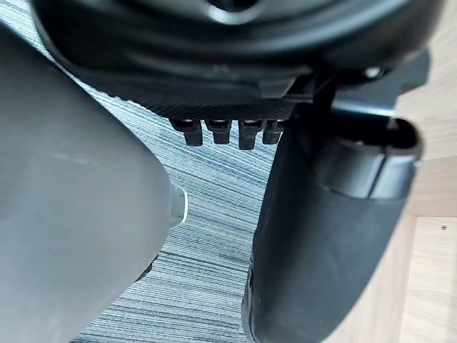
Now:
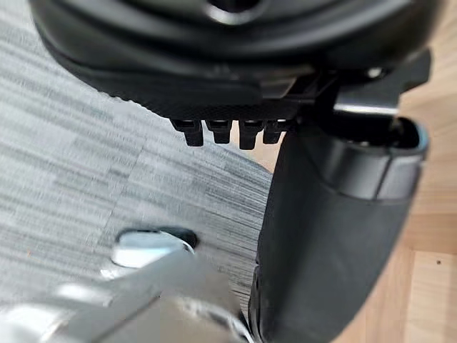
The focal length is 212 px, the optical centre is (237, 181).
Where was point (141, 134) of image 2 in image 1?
hidden
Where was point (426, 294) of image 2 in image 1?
[429, 263]
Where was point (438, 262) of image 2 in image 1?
[443, 228]
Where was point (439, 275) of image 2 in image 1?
[444, 242]
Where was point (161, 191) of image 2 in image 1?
hidden
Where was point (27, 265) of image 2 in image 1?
out of view
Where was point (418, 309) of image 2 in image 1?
[420, 279]
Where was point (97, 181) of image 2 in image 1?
hidden
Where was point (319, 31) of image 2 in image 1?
on the gripper
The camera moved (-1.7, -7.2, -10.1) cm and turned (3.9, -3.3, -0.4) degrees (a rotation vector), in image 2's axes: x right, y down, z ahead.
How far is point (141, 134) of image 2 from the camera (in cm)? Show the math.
In image 1: hidden, so can't triangulate
Depth by eye ≈ 57.5 cm
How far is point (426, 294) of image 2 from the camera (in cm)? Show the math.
In image 1: (429, 263)
Lens distortion: small
Without the rotation = (429, 263) rotated by (-3.9, 3.3, 0.4) degrees = (458, 287)
Shift in x = 458 - 426 = 32 px
Pixels from centre = 458 - 237 = 221 px
Depth = (focal length × move right - pixels from centre × move ahead) / shift = (212 × (-1.7) - 221 × (-10.1)) / 32 = (-360.4 - (-2232.1)) / 32 = 1871.7 / 32 = 58.5 cm
